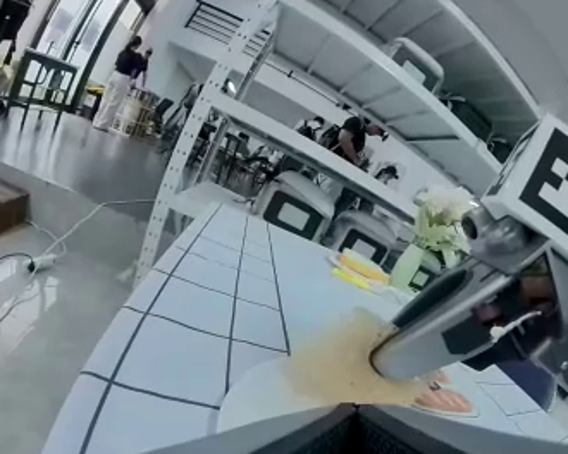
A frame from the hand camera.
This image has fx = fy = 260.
**Question:** What margin of depth does the surface at (350, 241) have over the surface at (432, 198)?
**Answer:** 70.3 centimetres

**Question:** Estimate the distance from the camera to the surface at (140, 207).
**Answer:** 170.9 centimetres

**Question:** Of the surface at (567, 116) and the surface at (527, 129), which one is farther from the camera?
**Answer:** The surface at (567, 116)

**Question:** Is the surface at (422, 40) at a shallower depth than the surface at (222, 312)? Write 1 for yes and 0 for no.
**Answer:** 0

